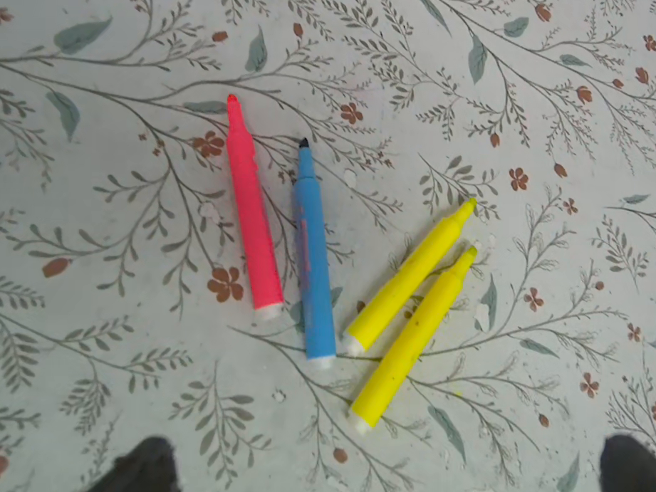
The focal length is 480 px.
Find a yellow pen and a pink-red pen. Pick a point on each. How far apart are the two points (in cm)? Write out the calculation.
Yellow pen: pixel (359, 337), depth ≈ 25.9 cm
Pink-red pen: pixel (264, 284), depth ≈ 25.2 cm
Difference across the image ≈ 5.7 cm
Depth difference = 25.9 - 25.2 = 0.7 cm
Straight-line distance = √(difference across the image² + depth difference²) = √(5.7² + 0.7²) = 5.7 cm
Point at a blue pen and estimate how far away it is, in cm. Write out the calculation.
Location: (316, 305)
Edges: (302, 140), (322, 367)
Size in pixels = √((322 - 302)² + (367 - 140)²) = 228 px
Physical size ≈ 12.1 cm
Depth = focal length · physical size / size in pixels = 480 · 12.1 / 228 = 25.5 cm
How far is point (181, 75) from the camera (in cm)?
28.4
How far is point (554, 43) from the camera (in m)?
0.398
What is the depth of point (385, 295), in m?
0.274
